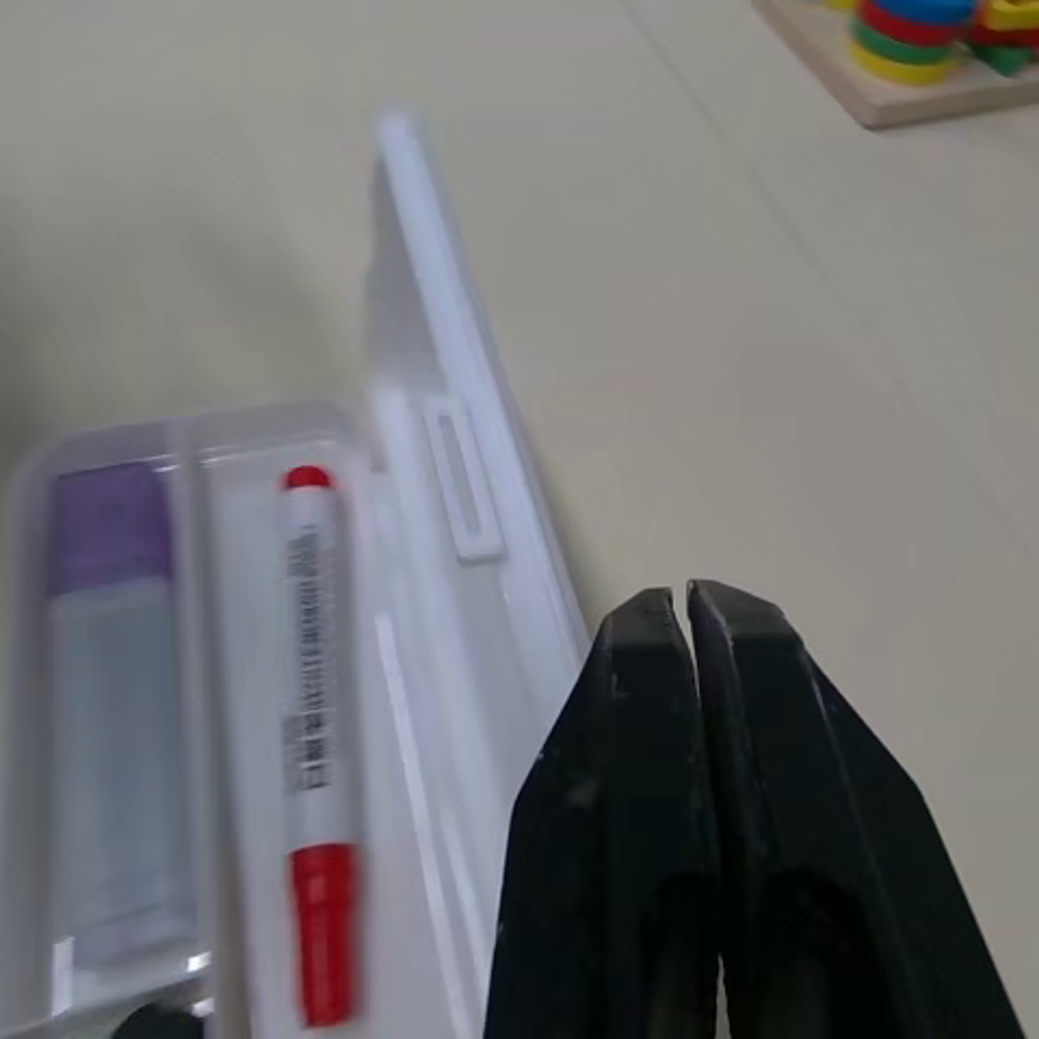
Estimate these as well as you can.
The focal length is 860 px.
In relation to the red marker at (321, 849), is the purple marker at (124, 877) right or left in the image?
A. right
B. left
B

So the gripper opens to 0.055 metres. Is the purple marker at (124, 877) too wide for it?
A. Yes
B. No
B

